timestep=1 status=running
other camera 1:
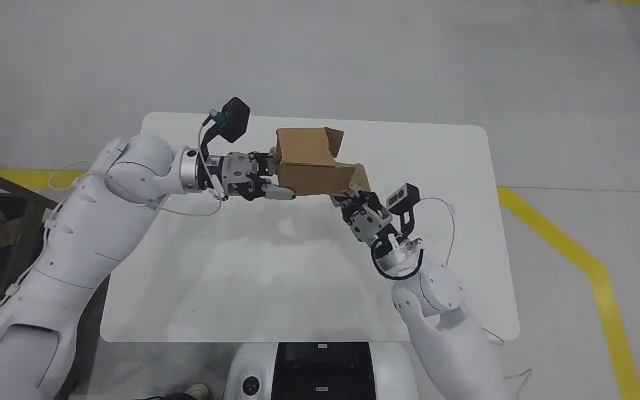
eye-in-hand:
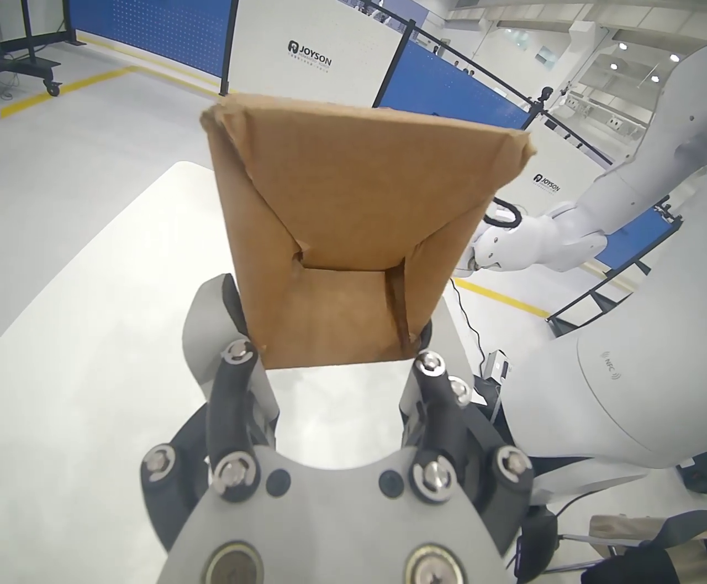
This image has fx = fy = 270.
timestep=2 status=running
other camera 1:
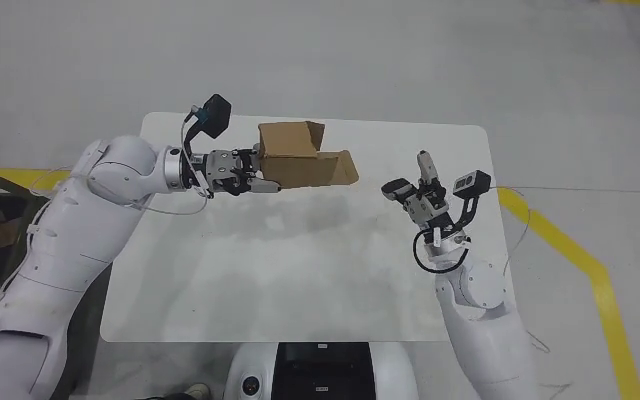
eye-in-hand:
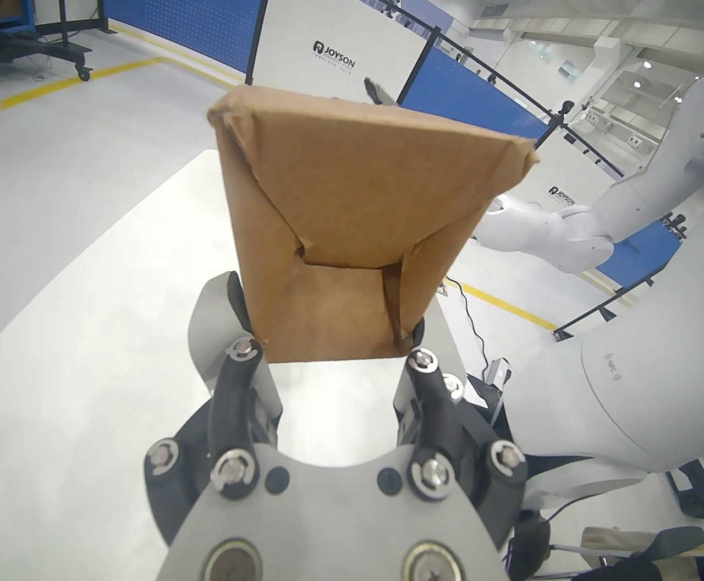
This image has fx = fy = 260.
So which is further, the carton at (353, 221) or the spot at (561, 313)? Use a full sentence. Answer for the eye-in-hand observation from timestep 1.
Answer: In terms of distance to the camera, between the carton at (353, 221) and the spot at (561, 313) the larger belongs to the spot at (561, 313).
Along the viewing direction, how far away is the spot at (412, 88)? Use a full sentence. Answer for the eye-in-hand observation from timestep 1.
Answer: The spot at (412, 88) is at a depth of 2.42 m.
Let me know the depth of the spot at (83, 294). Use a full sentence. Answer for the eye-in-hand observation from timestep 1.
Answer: From where the picture was taken, the spot at (83, 294) is about 0.34 m away.
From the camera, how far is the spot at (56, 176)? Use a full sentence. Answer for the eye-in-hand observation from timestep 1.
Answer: The camera sees the spot at (56, 176) at a depth of 1.18 m.
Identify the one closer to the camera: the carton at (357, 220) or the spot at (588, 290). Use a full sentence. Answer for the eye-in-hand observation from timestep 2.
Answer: Comparing the carton at (357, 220) and the spot at (588, 290), the smaller distance from the camera belongs to the carton at (357, 220).
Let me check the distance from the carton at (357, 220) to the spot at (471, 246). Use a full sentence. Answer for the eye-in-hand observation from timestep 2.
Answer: The carton at (357, 220) and the spot at (471, 246) sit about 2.81 m from each other.
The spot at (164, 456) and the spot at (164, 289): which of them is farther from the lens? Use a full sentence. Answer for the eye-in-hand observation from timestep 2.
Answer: When the spot at (164, 456) and the spot at (164, 289) are compared by camera distance, the farther is the spot at (164, 289).
